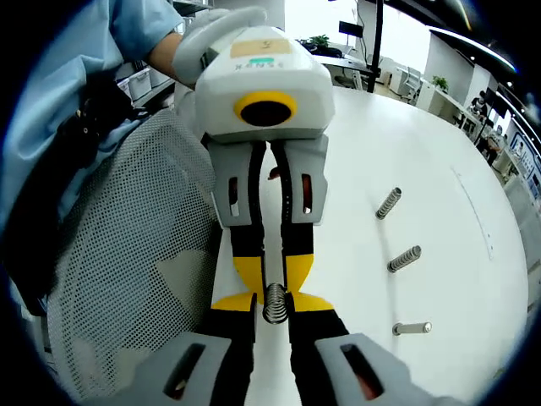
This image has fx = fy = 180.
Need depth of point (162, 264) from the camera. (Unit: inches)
6.9 in.
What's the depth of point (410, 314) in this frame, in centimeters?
14.8 cm.
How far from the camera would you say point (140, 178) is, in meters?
0.163 m.
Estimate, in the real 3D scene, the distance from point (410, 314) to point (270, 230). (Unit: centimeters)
22.4 cm.
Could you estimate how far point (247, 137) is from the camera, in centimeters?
10.3 cm.
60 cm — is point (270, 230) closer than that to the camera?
Yes.
